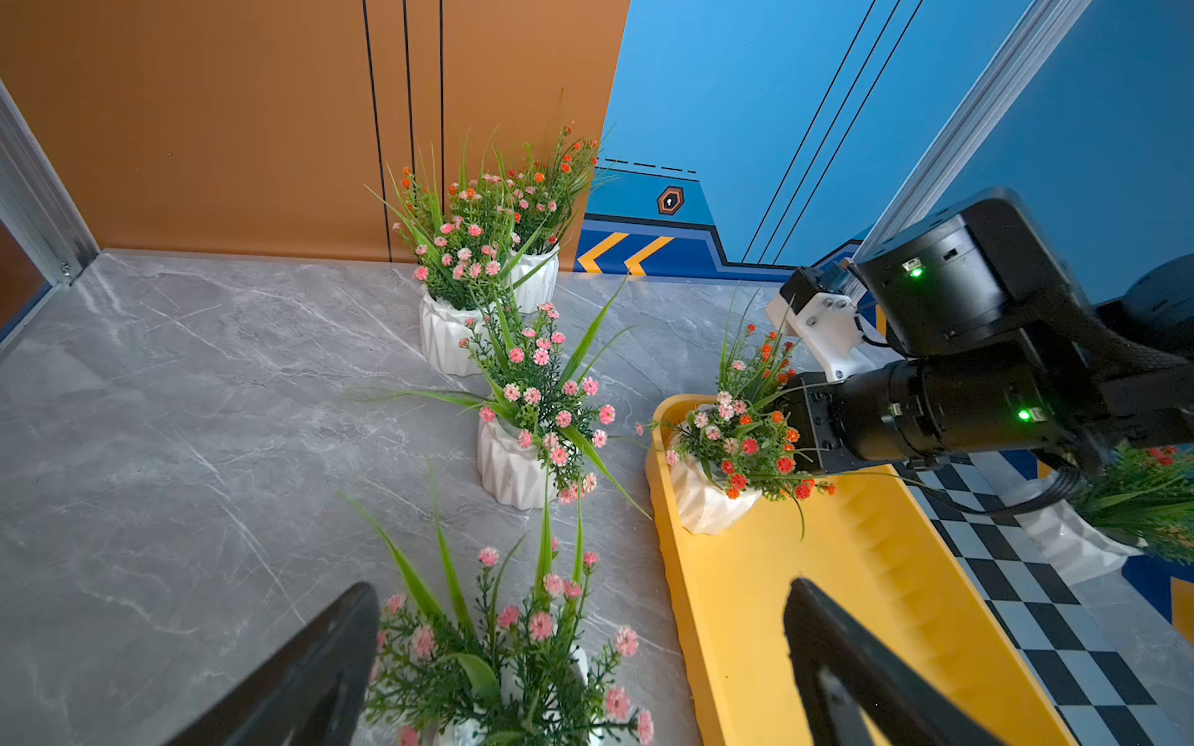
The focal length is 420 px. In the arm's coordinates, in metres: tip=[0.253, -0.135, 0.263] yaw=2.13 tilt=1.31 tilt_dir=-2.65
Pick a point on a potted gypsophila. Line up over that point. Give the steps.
Potted gypsophila: at (495, 679)
Going straight down, the gripper lands at: (507, 726)
Gap right in the image ≈ -0.008 m
Gap up in the image ≈ 0.015 m
Image right, in the arm's axes = (cos(yaw), sin(yaw)) = (cos(2.13), sin(2.13)) = (-0.531, 0.848)
Image up, in the arm's axes = (-sin(yaw), cos(yaw)) = (-0.848, -0.531)
Move = gap right * image right + gap up * image up = -0.008 * (-0.531, 0.848) + 0.015 * (-0.848, -0.531) = (-0.008, -0.015) m
Goal = tip + move = (0.253, -0.135) + (-0.008, -0.015) = (0.245, -0.150) m
Distance to move = sqrt((-0.008)^2 + (-0.015)^2) = 0.017 m
Lined up before the move (within 0.02 m)? 0.017 < 0.02, so yes
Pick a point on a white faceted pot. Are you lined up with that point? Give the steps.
White faceted pot: at (441, 322)
Going straight down, the gripper lands at: (507, 726)
Gap right in the image ≈ -0.102 m
Gap up in the image ≈ 0.301 m
Image right, in the arm's axes = (cos(yaw), sin(yaw)) = (cos(2.13), sin(2.13)) = (-0.531, 0.848)
Image up, in the arm's axes = (-sin(yaw), cos(yaw)) = (-0.848, -0.531)
Move = gap right * image right + gap up * image up = -0.102 * (-0.531, 0.848) + 0.301 * (-0.848, -0.531) = (-0.201, -0.246) m
Goal = tip + move = (0.253, -0.135) + (-0.201, -0.246) = (0.052, -0.381) m
Distance to move = sqrt((-0.201)^2 + (-0.246)^2) = 0.318 m
Lined up (within 0.02 m)? 0.318 >= 0.02, so no
